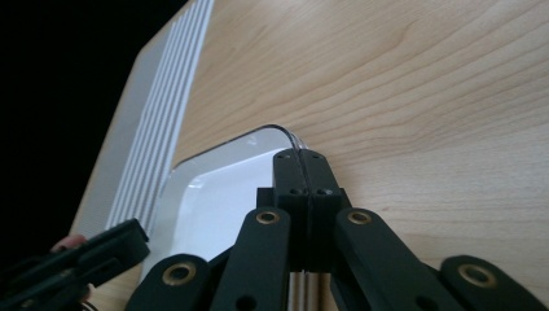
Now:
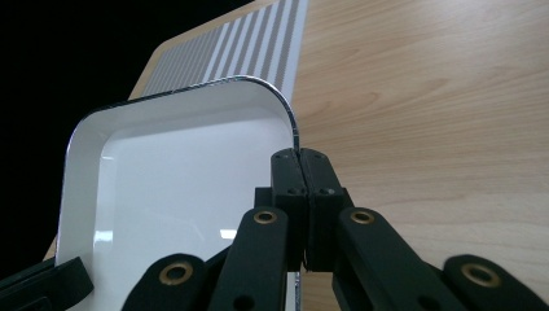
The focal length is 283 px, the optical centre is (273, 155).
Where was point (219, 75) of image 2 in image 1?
[165, 64]
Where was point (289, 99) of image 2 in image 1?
[195, 68]
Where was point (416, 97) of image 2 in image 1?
[250, 43]
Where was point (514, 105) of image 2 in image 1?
[289, 32]
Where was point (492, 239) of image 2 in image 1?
[260, 121]
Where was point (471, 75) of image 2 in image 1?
[277, 18]
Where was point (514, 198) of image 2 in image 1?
[274, 93]
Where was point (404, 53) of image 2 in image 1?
[252, 13]
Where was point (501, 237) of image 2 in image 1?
[263, 118]
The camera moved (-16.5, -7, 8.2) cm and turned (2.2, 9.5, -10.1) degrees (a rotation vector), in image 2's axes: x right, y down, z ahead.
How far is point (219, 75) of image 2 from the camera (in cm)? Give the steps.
In image 1: (165, 64)
Lens distortion: small
Corrected for the turn = (165, 64) rotated by (-2.2, -9.5, 10.1) degrees = (128, 47)
Disparity in x = 128 - 219 = -91 px
Pixels from centre = 128 - 273 = -145 px
Depth = (focal length * move right - pixels from centre * move ahead) / disparity = (283 * (-16.5) - (-145) * 8.2) / (-91) = (-4669.5 - (-1189)) / (-91) = -3480.5 / (-91) = 38.2 cm
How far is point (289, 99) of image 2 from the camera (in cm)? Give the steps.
In image 1: (195, 68)
Lens distortion: small
Corrected for the turn = (195, 68) rotated by (-2.2, -9.5, 10.1) degrees = (160, 58)
Disparity in x = 160 - 289 = -129 px
Pixels from centre = 160 - 273 = -113 px
Depth = (focal length * move right - pixels from centre * move ahead) / disparity = (283 * (-16.5) - (-113) * 8.2) / (-129) = (-4669.5 - (-926.6)) / (-129) = -3742.9 / (-129) = 29.0 cm
